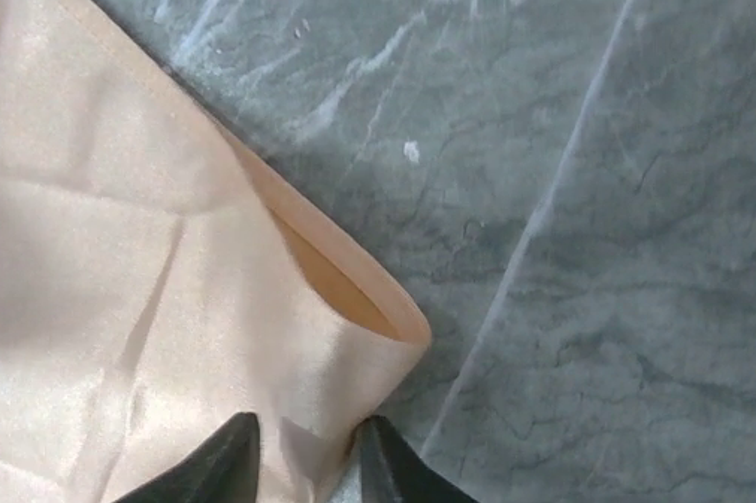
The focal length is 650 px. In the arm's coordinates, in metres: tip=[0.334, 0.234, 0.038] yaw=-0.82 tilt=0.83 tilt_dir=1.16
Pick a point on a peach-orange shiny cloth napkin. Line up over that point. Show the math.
Peach-orange shiny cloth napkin: at (23, 279)
Going straight down, the gripper lands at: (338, 414)
Offset right in the picture: about -0.111 m
Offset up in the picture: about 0.034 m
Picture right, in the arm's axes = (cos(yaw), sin(yaw)) = (cos(-0.82), sin(-0.82)) = (0.682, -0.731)
Picture up, in the arm's axes = (-sin(yaw), cos(yaw)) = (0.731, 0.682)
Move = offset right * picture right + offset up * picture up = -0.111 * (0.682, -0.731) + 0.034 * (0.731, 0.682) = (-0.051, 0.104) m
New position = tip + move = (0.334, 0.234) + (-0.051, 0.104) = (0.283, 0.338) m
Length of the move = sqrt((-0.051)^2 + 0.104^2) = 0.116 m
Lined up before the move (within 0.02 m)? 0.116 >= 0.02, so no
